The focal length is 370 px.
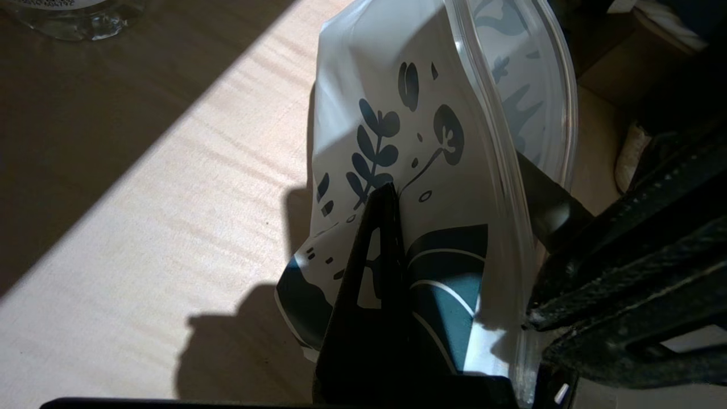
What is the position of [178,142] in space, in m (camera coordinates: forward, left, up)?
(0.192, 0.095, 0.032)

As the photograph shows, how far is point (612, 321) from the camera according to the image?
2.38 inches

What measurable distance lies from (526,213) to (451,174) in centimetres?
2.5

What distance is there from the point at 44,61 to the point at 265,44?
0.112 meters

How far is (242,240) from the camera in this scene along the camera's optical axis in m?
0.183

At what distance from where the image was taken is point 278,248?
18.6 centimetres

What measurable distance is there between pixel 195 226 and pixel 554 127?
159 mm

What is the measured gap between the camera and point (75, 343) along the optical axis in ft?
0.506

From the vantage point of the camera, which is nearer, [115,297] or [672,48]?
[115,297]

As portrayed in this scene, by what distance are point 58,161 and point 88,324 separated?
3.12 inches

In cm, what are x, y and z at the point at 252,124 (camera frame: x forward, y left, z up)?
(20.4, 6.1, 4.4)

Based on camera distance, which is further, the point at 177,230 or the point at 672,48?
the point at 672,48

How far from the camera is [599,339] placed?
6.3 cm

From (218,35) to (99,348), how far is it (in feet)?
0.567

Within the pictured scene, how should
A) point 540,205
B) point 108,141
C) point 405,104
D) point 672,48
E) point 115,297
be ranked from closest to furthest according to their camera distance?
1. point 540,205
2. point 405,104
3. point 115,297
4. point 108,141
5. point 672,48

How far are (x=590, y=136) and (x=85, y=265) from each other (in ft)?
4.861

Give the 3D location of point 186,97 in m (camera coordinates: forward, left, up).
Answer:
(0.200, 0.096, 0.058)

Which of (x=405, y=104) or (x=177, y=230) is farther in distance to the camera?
(x=177, y=230)

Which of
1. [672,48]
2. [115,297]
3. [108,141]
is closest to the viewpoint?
[115,297]

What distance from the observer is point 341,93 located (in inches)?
6.20

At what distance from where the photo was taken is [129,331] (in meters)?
0.160

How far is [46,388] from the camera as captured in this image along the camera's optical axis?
0.482 ft

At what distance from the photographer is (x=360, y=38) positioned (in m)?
0.138
